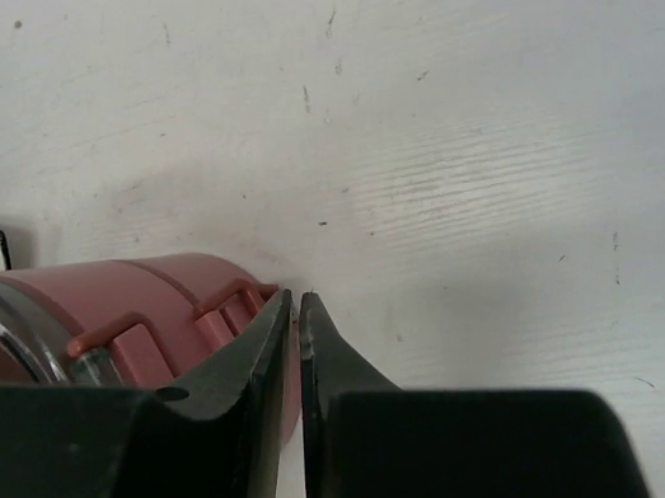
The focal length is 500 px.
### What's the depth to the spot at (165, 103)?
0.304 m

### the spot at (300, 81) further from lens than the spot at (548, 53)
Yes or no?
yes

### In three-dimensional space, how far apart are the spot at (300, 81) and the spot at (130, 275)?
0.141 m

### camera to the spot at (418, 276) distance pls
0.260 m

